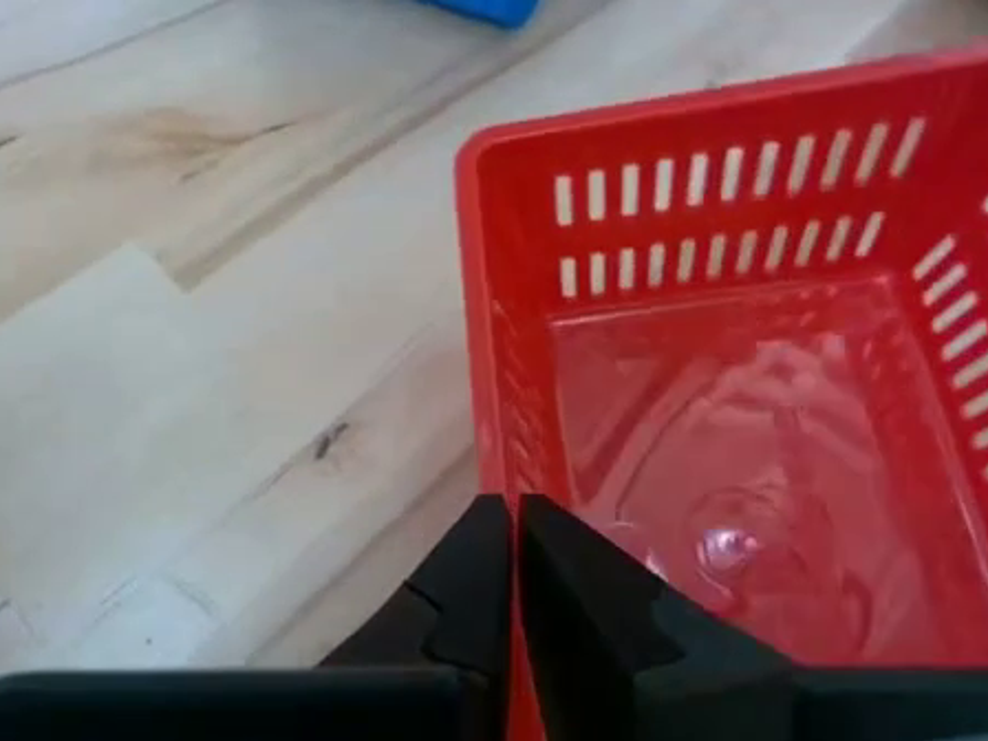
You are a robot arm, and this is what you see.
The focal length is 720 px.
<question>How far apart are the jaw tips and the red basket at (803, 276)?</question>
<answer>about 9.5 cm</answer>
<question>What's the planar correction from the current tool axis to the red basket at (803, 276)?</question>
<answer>6.8 cm right; 2.9 cm up</answer>
